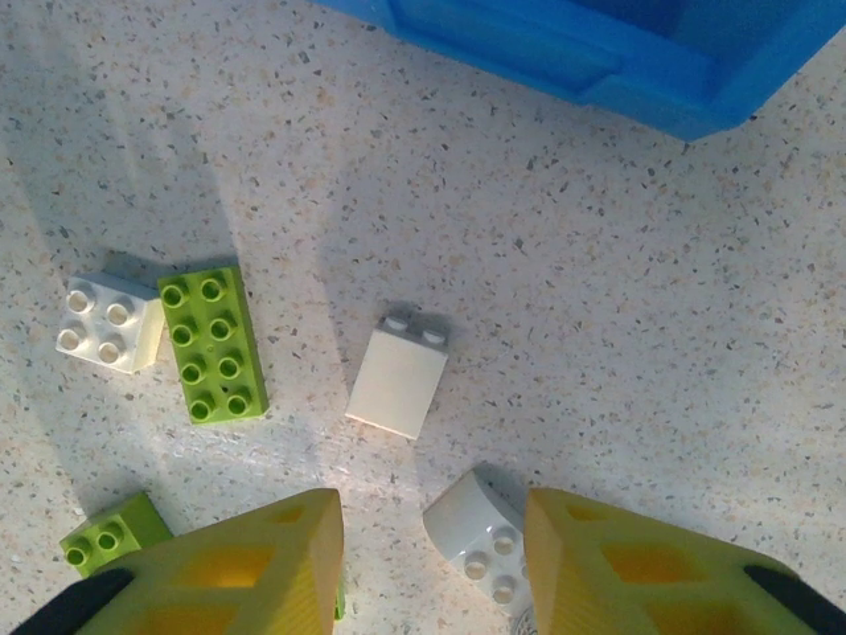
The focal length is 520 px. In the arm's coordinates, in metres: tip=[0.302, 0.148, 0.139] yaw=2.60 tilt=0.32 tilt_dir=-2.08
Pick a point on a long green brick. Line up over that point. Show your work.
Long green brick: pixel (204, 303)
Spot straight below the gripper: (434, 371)
Error right in the picture ≈ -0.094 m
Error up in the picture ≈ 0.028 m
Picture right, in the arm's axes = (cos(yaw), sin(yaw)) = (cos(2.60), sin(2.60)) = (-0.857, 0.516)
Picture up, in the arm's axes = (-sin(yaw), cos(yaw)) = (-0.516, -0.857)
Move = error right × picture right + error up × picture up = -0.094 × (-0.857, 0.516) + 0.028 × (-0.516, -0.857) = (0.066, -0.072) m
New position = tip + move = (0.302, 0.148) + (0.066, -0.072) = (0.368, 0.076) m
Distance to move = √(0.066² + (-0.072)²) = 0.098 m
Lined up already (within 0.02 m)? 0.098 ≥ 0.02, so no
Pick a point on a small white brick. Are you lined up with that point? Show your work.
Small white brick: pixel (113, 320)
Spot straight below the gripper: (434, 371)
Error right in the picture ≈ -0.124 m
Error up in the picture ≈ 0.022 m
Picture right, in the arm's axes = (cos(yaw), sin(yaw)) = (cos(2.60), sin(2.60)) = (-0.857, 0.516)
Picture up, in the arm's axes = (-sin(yaw), cos(yaw)) = (-0.516, -0.857)
Move = error right × picture right + error up × picture up = -0.124 × (-0.857, 0.516) + 0.022 × (-0.516, -0.857) = (0.095, -0.083) m
New position = tip + move = (0.302, 0.148) + (0.095, -0.083) = (0.397, 0.065) m
Distance to move = √(0.095² + (-0.083)²) = 0.126 m
Lined up (within 0.02 m)? 0.126 ≥ 0.02, so no
